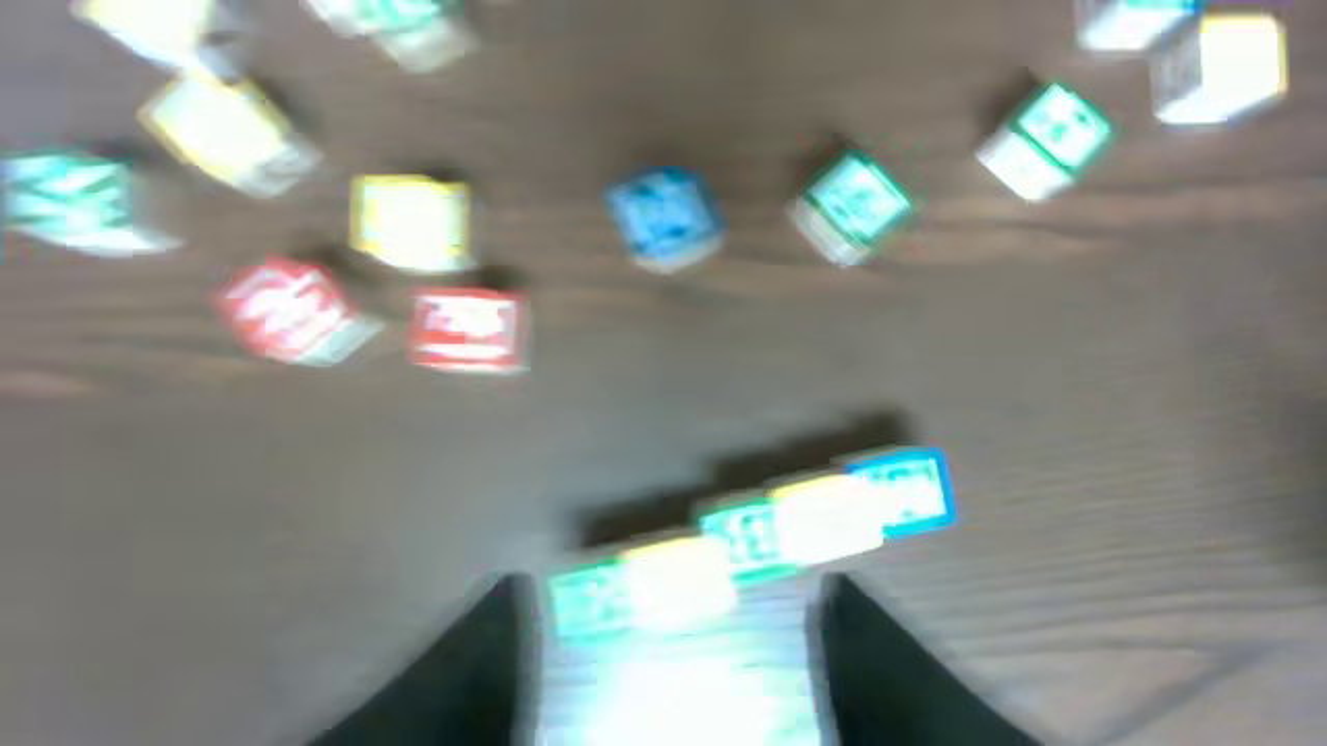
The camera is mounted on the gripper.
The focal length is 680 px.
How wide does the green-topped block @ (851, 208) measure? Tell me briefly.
The width of the green-topped block @ (851, 208) is 42 millimeters.
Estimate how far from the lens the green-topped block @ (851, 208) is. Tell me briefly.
Relative to the camera, the green-topped block @ (851, 208) sits at a depth of 265 millimeters.
